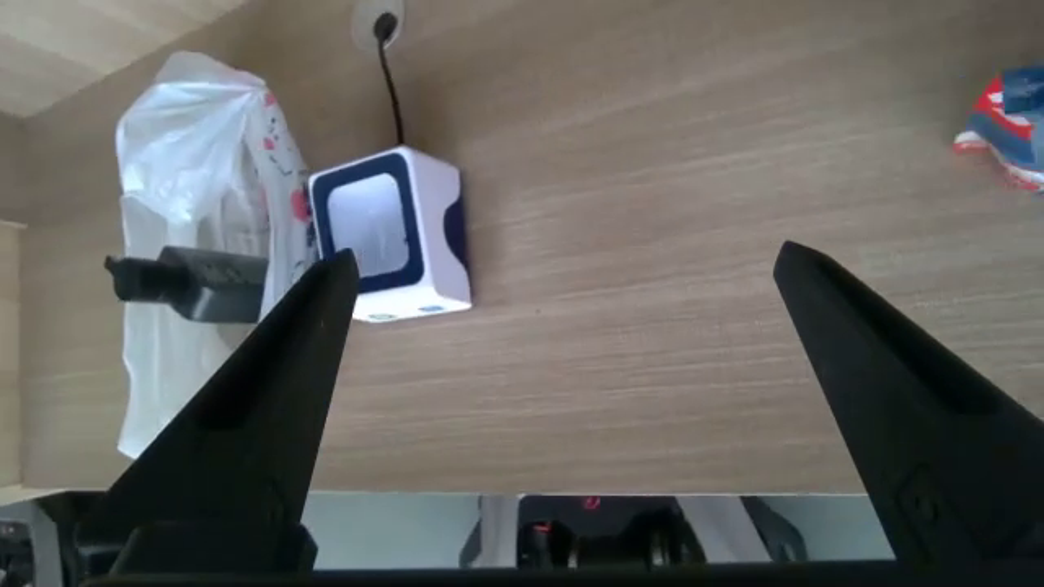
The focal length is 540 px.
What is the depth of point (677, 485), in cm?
34.9
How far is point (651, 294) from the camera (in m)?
0.368
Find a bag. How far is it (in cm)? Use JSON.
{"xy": [212, 165], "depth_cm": 44.2}
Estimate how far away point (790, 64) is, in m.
0.348
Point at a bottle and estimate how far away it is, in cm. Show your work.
Position in the image: (207, 282)
Edges: (179, 314), (188, 248)
Size in pixels = √((188 − 179)² + (314 − 248)²) = 67 px
True size ≈ 5.2 cm
Distance from the camera = focal length × true size ÷ size in pixels = 540 × 5.2 ÷ 67 = 41.9 cm
